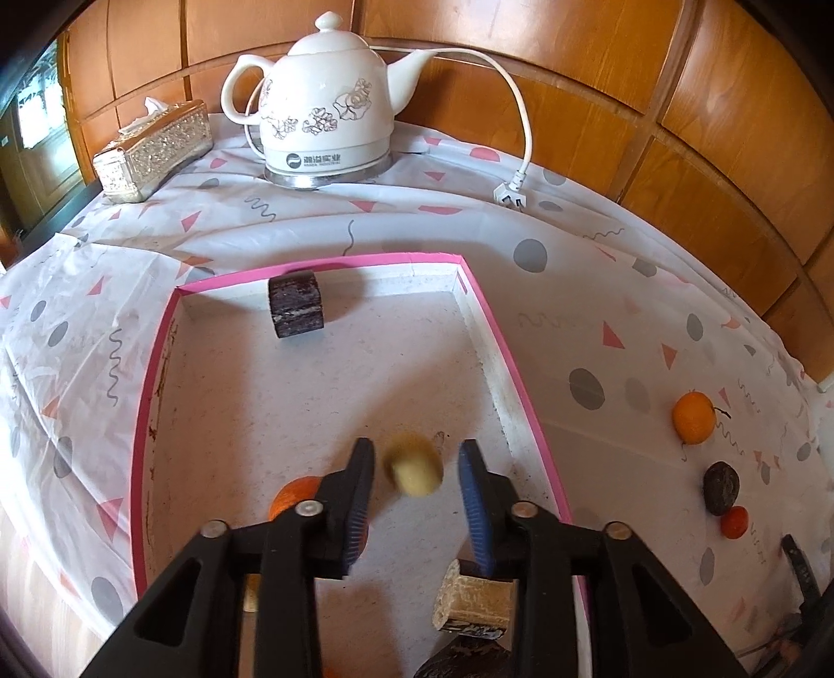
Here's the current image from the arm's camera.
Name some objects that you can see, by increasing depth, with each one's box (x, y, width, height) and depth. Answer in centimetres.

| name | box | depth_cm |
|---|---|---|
| light brown wooden block | [432, 559, 82, 80] | 8.9 |
| orange fruit | [268, 476, 54, 44] | 10.4 |
| dark brown block | [267, 270, 57, 68] | 15.3 |
| white power plug | [494, 182, 32, 28] | 27.2 |

